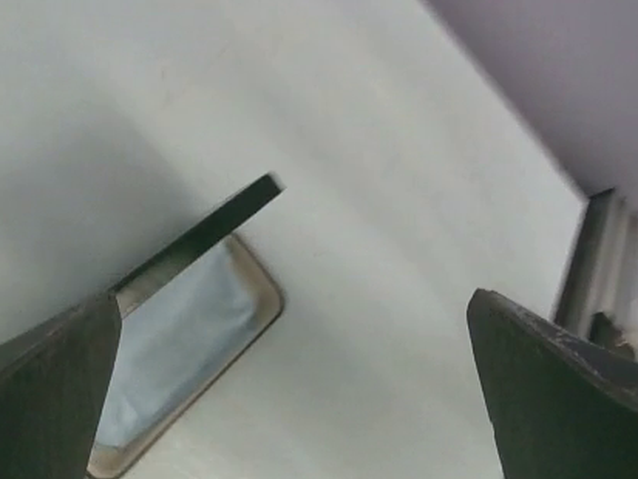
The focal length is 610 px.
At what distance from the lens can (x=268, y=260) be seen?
0.424 m

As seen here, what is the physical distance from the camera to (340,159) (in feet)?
1.655

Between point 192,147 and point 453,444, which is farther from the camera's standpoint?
point 453,444

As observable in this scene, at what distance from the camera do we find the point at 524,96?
757mm

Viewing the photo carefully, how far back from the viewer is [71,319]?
0.119m

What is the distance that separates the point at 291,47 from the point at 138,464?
35.1cm

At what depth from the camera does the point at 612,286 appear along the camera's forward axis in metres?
0.706

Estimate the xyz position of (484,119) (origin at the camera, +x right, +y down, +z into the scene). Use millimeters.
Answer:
(182, -132, 667)

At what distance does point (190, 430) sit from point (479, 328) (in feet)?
0.828

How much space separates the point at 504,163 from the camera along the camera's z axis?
2.166ft

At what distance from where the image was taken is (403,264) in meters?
0.507

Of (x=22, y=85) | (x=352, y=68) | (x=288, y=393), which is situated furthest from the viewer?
(x=352, y=68)

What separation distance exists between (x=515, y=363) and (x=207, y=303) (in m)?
0.283

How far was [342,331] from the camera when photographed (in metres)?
0.443

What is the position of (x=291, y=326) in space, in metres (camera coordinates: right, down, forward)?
(-0.019, 0.060, 0.417)

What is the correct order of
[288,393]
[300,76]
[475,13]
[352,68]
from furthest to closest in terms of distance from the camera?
[475,13]
[352,68]
[300,76]
[288,393]

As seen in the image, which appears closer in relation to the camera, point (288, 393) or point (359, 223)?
point (288, 393)

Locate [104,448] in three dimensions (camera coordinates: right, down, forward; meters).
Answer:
(-0.114, 0.111, 0.318)

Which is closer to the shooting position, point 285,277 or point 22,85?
point 22,85

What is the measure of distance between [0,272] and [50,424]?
24.3cm

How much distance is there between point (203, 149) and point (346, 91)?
0.564ft

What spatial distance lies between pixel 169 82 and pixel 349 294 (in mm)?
204

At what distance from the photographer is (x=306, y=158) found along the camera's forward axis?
1.577 feet
